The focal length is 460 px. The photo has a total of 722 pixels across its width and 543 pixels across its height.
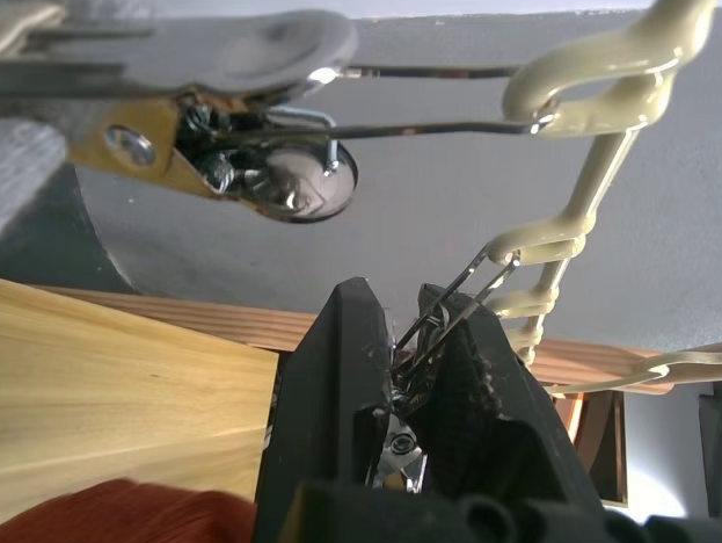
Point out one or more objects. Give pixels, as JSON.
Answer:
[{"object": "clip", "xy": [462, 277]}]

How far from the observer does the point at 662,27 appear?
0.222ft

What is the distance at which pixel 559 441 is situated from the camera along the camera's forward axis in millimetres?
63

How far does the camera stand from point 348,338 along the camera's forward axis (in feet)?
0.242

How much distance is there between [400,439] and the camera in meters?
0.077

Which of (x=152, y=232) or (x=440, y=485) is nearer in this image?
(x=440, y=485)

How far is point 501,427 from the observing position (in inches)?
2.49

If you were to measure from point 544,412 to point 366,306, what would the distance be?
0.033 meters

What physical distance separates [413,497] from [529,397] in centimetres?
2.7

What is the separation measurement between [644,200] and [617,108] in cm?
48.6

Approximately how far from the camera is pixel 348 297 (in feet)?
0.277

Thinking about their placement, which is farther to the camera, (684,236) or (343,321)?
(684,236)

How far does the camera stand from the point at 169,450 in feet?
1.202

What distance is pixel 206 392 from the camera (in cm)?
41.4

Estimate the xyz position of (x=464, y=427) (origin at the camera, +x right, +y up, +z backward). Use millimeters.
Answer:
(15, -23, -68)

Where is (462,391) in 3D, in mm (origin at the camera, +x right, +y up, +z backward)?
(16, -19, -71)
